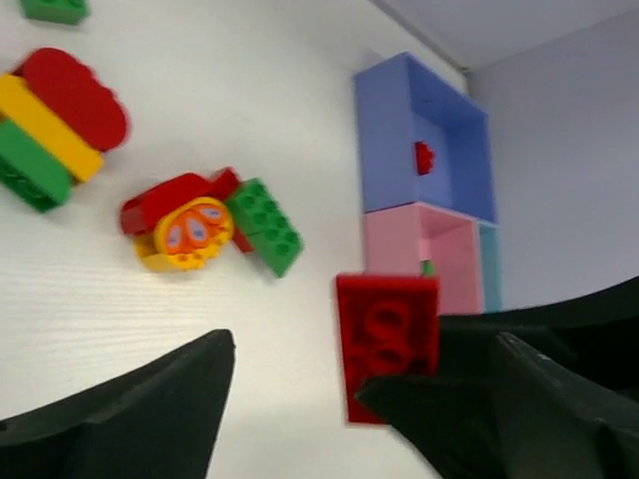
[request] A robot must accept the correct claim about distance to the camera. Which does it accept: the square four-studded green brick at 259,217 is nearer or the long green brick at 17,161 is nearer?
[reply] The long green brick is nearer
[request] So that the arms' paths don't cross, which object should the left-hand arm in the image handle, the long green brick at 17,161 or the square four-studded green brick at 259,217?
[reply] The long green brick
[request] Shifting my gaze from the long green brick at 17,161 to the square four-studded green brick at 259,217 in this shot, do my eyes move left or right?
[reply] Right
[request] If the camera faces along -z, as in OpenGL, which would have the smaller z coordinate, the long green brick at 17,161 or the square four-studded green brick at 259,217?
[reply] The square four-studded green brick
